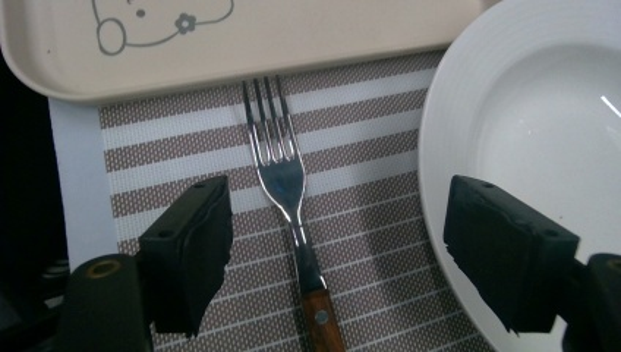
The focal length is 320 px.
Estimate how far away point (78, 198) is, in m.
0.150
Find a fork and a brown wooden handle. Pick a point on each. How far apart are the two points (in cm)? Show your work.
Fork: pixel (277, 157), depth ≈ 16.5 cm
Brown wooden handle: pixel (320, 316), depth ≈ 14.4 cm
Offset across the image ≈ 7.6 cm
Depth offset = 16.5 - 14.4 = 2.1 cm
Straight-line distance = sqrt(offset across the image^2 + depth offset^2) = sqrt(7.6^2 + 2.1^2) = 7.9 cm
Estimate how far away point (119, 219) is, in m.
0.150
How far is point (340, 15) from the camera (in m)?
0.186
